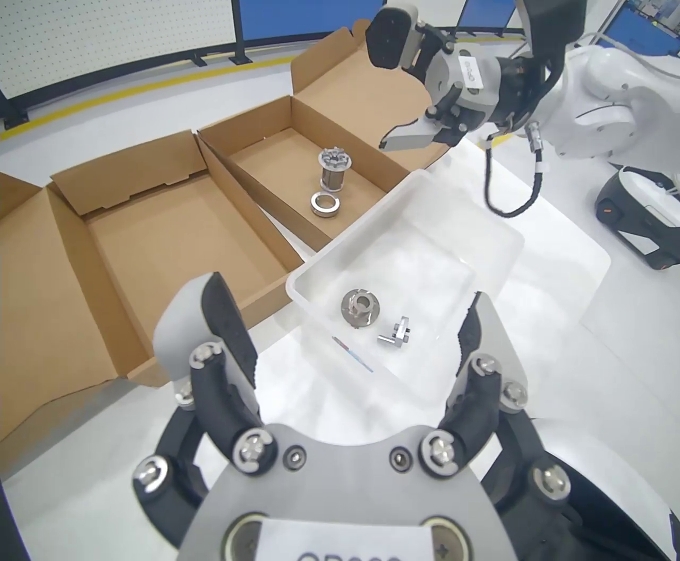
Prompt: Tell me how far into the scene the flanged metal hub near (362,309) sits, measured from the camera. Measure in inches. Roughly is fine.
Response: 14 inches.

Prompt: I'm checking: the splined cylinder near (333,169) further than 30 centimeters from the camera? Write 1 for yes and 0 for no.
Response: 1

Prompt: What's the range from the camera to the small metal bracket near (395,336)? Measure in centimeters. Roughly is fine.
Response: 35 centimeters.

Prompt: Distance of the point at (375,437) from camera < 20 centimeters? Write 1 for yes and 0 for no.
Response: 0

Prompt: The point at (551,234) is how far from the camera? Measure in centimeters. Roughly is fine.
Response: 49 centimeters.

